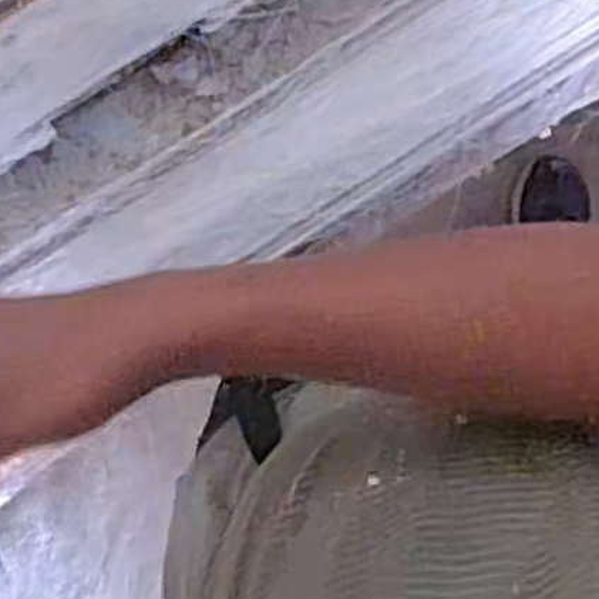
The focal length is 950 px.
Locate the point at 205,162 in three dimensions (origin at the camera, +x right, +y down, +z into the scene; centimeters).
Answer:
(-6.2, -9.0, 61.7)

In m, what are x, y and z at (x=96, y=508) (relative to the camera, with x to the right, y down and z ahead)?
(-0.324, 0.326, 1.539)

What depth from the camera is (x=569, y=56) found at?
63.0 cm

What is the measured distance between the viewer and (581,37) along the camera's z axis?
2.051 feet

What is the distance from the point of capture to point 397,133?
0.619m

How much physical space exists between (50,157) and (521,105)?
12.94 inches

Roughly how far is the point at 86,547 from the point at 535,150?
928 mm

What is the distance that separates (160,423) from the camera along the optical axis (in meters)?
1.526

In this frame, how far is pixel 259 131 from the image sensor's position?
2.035ft

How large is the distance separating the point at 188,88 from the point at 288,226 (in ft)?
0.411

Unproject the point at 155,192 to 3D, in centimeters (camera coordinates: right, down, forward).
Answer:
(-9.4, -7.0, 61.6)

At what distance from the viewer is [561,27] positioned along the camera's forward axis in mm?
621

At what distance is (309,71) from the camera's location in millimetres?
623

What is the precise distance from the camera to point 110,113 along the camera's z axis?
660 millimetres

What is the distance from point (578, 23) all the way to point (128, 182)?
1.021ft

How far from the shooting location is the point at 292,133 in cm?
62.1
